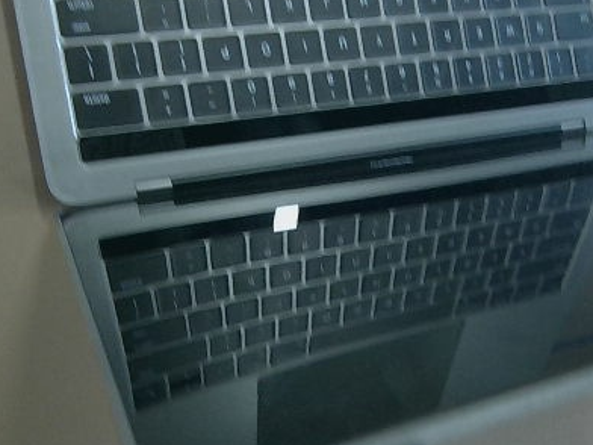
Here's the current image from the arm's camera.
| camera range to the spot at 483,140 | 14 inches. |
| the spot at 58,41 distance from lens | 11 inches. |
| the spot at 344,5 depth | 13 inches. |
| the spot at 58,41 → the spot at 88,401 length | 6 inches. |
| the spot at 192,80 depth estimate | 12 inches. |
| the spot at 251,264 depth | 11 inches. |
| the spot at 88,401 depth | 11 inches. |
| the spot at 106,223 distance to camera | 11 inches. |
